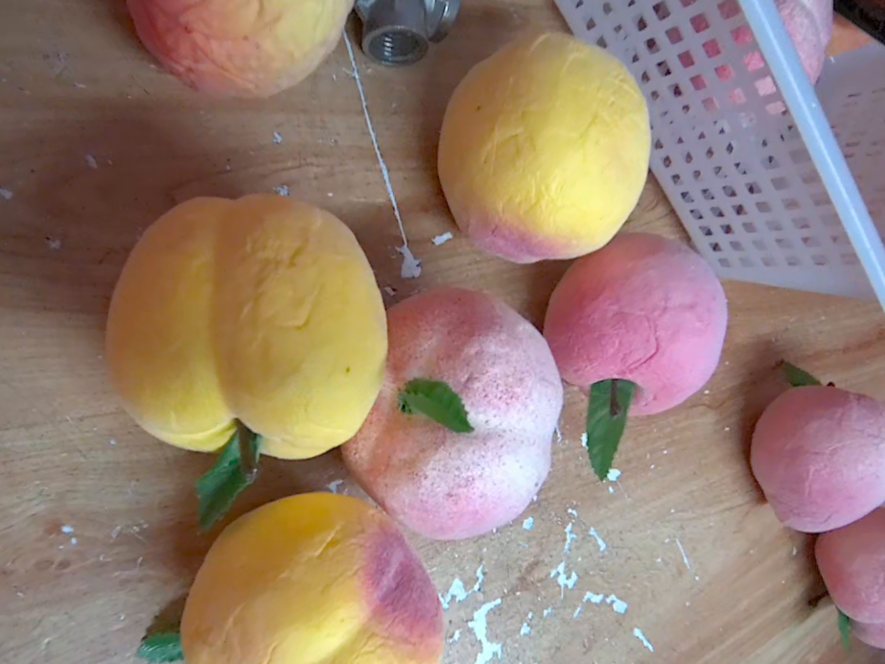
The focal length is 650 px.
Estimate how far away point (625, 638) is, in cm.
33.4
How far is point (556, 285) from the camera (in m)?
0.289
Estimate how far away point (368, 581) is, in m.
0.184
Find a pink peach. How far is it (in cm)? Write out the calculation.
Position in the image: (453, 482)
Opposite edges: (421, 533), (498, 300)
Size in the image = sqrt((498 - 421)**2 + (533 - 300)**2) = 245 px
Real size ~ 7.5 cm
Distance = focal length * real size / size in the image = 650 * 7.5 / 245 = 19.9 cm
